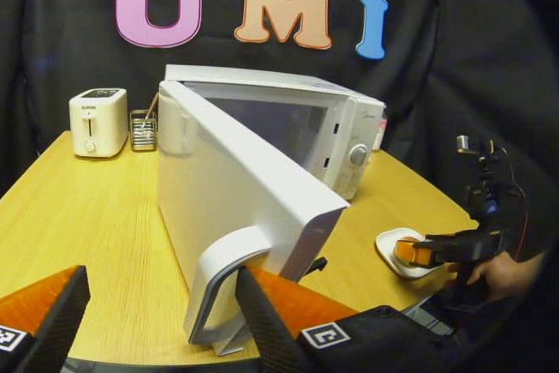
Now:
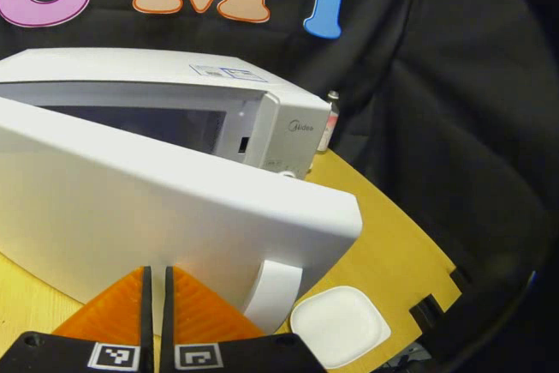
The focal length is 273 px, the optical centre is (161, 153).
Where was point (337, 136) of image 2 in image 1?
[387, 141]
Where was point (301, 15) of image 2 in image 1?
[354, 41]
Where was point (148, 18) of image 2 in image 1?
[244, 45]
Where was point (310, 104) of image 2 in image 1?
[374, 102]
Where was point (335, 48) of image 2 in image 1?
[381, 68]
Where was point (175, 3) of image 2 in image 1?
[265, 34]
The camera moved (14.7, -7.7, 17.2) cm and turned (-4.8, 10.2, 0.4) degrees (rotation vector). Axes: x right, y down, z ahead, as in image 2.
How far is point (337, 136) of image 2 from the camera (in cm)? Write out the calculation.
In image 1: (387, 141)
Lens distortion: too large to triangulate
Depth by eye ≈ 81.8 cm
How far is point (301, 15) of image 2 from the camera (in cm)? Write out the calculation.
In image 1: (354, 41)
Lens distortion: too large to triangulate
Depth by eye ≈ 56.8 cm
